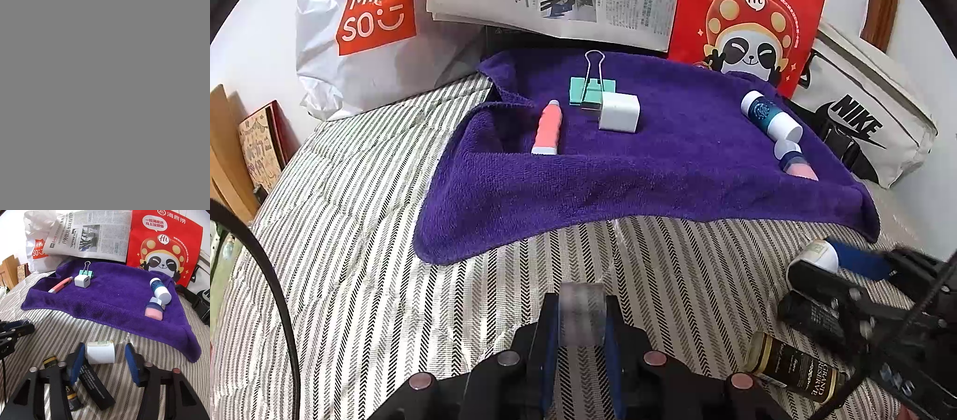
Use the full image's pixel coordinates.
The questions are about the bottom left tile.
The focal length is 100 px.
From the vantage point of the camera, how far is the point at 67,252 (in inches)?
9.76

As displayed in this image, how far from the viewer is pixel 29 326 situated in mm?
137

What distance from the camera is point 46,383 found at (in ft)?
0.189

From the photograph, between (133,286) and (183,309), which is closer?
(183,309)

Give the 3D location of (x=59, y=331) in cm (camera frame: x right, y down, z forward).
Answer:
(-7.6, 2.7, 15.1)

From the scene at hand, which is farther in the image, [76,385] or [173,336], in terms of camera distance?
[173,336]

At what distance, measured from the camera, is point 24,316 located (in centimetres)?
17.2

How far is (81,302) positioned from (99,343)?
0.069m

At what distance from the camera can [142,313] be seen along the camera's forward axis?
181 mm

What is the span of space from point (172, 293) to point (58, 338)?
0.264 metres

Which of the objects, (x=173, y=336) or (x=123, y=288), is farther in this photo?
(x=123, y=288)

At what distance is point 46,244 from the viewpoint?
0.675ft

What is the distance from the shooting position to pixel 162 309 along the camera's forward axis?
0.542ft

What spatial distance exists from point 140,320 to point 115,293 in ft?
0.359

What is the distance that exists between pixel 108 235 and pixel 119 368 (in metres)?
0.339

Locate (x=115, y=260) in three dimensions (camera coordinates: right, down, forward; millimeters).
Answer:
(33, -175, 287)

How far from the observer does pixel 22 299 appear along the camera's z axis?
21.6 cm
